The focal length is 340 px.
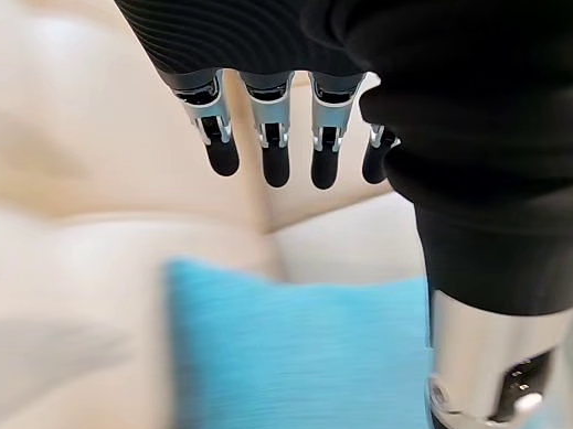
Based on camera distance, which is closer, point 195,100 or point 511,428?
point 511,428

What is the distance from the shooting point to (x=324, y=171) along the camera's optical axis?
19.8 cm

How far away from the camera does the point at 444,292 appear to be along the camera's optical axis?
0.211 feet

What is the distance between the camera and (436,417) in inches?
3.07

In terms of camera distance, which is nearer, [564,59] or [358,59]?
[564,59]

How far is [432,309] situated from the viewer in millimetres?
70

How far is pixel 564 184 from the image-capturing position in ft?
0.158

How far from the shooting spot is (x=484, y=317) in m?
0.059

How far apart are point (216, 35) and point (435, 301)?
0.254 ft

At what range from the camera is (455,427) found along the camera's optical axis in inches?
2.91

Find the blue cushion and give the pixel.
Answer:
[324,384]

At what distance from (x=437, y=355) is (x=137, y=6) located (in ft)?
0.331

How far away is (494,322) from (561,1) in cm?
4.7

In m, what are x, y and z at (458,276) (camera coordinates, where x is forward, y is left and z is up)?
(0.060, -0.031, -0.011)

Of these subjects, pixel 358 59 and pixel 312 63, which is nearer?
pixel 358 59

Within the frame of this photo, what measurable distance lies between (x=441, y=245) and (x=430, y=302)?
1.6cm

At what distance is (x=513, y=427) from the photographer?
0.068 metres

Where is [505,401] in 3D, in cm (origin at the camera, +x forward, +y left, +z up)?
(6.5, -4.4, -3.8)
